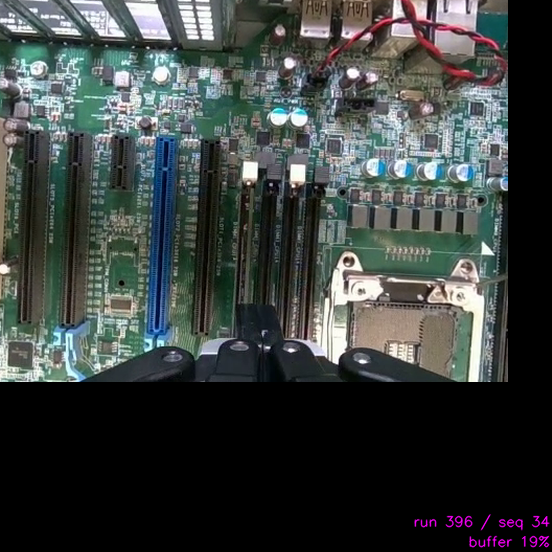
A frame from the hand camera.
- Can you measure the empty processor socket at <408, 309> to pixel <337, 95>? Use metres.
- about 0.11m
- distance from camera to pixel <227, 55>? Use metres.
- about 0.20m
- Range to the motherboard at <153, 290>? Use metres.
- about 0.19m
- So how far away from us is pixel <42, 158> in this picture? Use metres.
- about 0.18m
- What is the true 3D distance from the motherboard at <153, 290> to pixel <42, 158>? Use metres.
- about 0.08m
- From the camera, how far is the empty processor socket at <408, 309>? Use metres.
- about 0.20m
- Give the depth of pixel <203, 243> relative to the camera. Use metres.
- about 0.19m
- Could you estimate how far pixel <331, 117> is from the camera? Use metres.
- about 0.20m
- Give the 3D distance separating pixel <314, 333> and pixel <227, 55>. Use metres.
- about 0.14m
